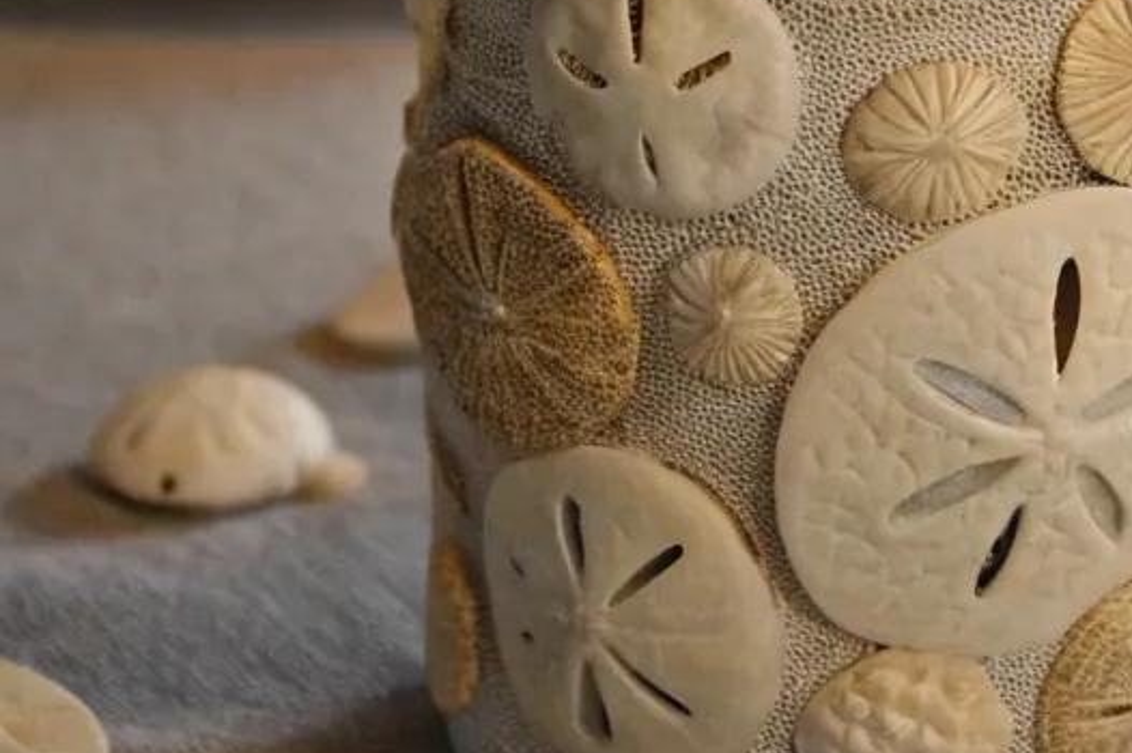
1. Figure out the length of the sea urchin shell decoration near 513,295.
1.2 inches.
